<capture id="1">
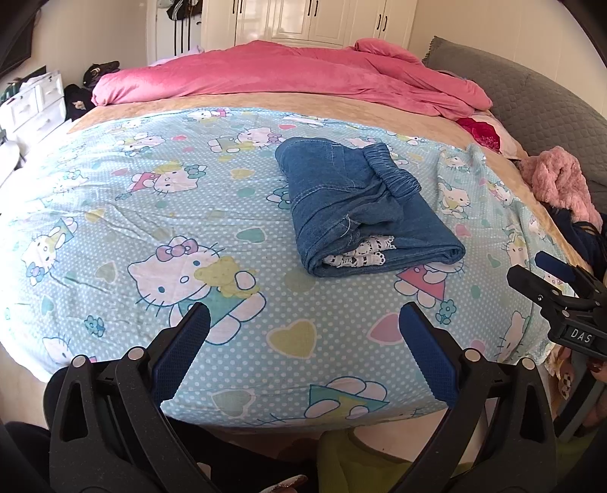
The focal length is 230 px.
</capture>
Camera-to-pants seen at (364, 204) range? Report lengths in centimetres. 20 cm
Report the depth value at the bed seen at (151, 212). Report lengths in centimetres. 23 cm
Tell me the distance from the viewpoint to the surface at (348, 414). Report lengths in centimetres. 15 cm
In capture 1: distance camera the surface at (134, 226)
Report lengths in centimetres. 22 cm
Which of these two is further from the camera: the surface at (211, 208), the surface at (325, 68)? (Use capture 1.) The surface at (325, 68)
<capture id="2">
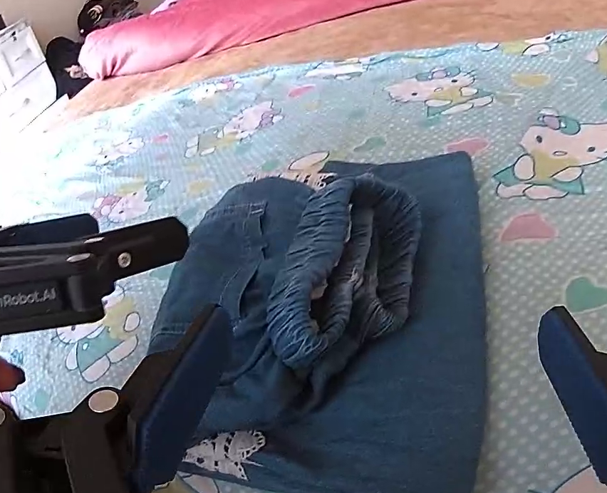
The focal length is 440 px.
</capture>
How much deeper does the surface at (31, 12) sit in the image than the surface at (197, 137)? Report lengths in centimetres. 127 cm
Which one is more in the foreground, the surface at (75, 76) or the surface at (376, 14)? The surface at (376, 14)
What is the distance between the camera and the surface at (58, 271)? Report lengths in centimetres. 12 cm
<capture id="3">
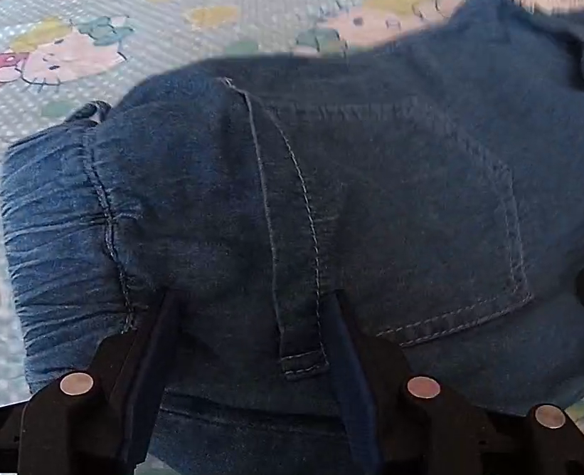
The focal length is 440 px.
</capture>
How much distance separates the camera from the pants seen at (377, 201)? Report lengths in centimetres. 15 cm
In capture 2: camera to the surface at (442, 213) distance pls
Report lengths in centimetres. 26 cm
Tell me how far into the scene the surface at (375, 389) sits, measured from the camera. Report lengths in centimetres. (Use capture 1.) 15 cm
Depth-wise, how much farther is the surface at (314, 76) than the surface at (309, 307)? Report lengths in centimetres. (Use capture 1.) 47 cm
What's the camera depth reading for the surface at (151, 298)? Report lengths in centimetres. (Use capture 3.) 11 cm
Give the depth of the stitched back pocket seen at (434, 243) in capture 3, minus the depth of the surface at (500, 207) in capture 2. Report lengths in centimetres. -12 cm
